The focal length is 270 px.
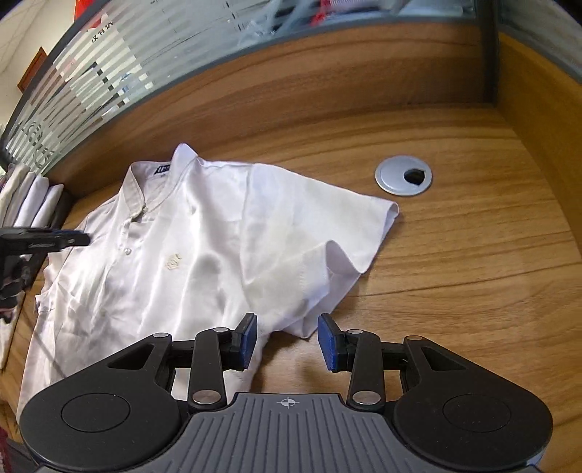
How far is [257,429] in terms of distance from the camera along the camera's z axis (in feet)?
0.150

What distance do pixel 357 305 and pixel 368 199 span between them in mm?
88

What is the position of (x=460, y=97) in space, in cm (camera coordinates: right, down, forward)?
(23.0, -21.0, 26.1)

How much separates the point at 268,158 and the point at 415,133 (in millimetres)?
180

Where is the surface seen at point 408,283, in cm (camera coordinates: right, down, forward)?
(8.8, 2.0, 18.3)

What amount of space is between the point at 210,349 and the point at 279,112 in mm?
348

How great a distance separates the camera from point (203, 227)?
0.272 meters

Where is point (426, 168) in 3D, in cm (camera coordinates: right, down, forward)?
(13.5, -8.4, 22.9)

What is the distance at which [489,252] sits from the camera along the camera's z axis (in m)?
0.168

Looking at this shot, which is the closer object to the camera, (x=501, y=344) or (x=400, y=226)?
(x=501, y=344)

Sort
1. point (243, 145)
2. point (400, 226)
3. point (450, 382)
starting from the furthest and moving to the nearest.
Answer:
point (243, 145), point (400, 226), point (450, 382)

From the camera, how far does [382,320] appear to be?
176mm

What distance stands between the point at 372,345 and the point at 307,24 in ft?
1.127

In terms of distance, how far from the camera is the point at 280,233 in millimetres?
233

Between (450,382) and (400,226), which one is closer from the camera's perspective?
(450,382)

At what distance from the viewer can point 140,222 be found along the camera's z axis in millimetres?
355

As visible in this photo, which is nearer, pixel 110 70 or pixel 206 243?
pixel 206 243

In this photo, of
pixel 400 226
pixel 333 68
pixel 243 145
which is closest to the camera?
pixel 400 226

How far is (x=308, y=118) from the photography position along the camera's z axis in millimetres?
343

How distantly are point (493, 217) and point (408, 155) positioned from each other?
0.109m

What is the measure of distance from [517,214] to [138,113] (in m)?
0.527

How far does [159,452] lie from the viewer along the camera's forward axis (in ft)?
0.120

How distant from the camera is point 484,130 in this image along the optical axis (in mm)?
229
